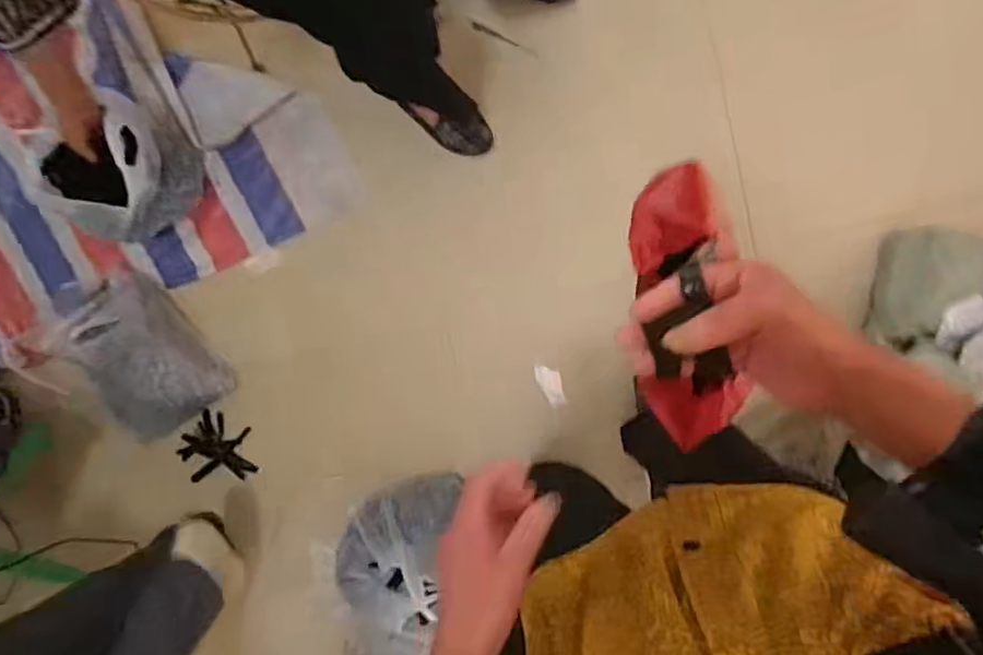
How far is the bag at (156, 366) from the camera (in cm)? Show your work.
Edges: (67, 288), (184, 425)
Physical size ≈ 35.3 cm
Size in the image = √((184 − 67)² + (425 − 288)²) = 180 px
Focal length ≈ 620 px
Distance from the camera = focal length × physical size ÷ size in the image = 620 × 35.3 ÷ 180 = 121.6 cm
